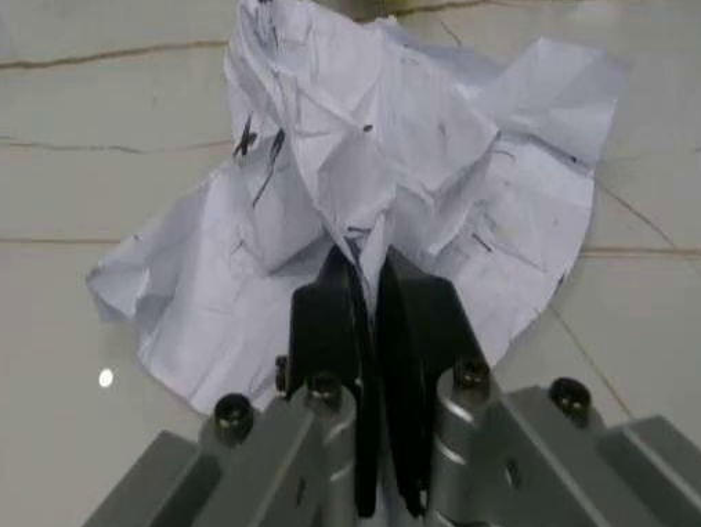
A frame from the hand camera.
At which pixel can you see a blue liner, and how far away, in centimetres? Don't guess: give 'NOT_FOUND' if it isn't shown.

NOT_FOUND

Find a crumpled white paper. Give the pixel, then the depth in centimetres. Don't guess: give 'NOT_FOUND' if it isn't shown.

(361, 168), 13.5 cm

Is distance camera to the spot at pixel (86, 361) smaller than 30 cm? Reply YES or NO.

YES.

